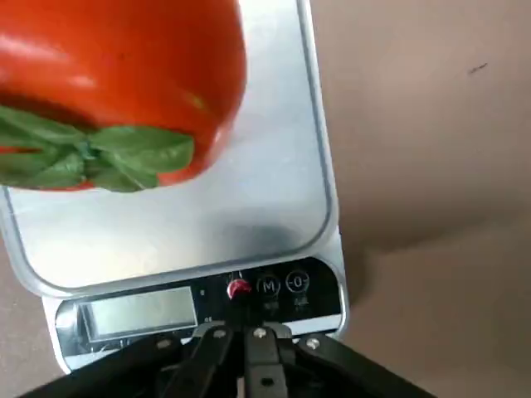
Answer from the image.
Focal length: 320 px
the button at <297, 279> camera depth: 16.2 cm
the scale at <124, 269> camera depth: 14.3 cm
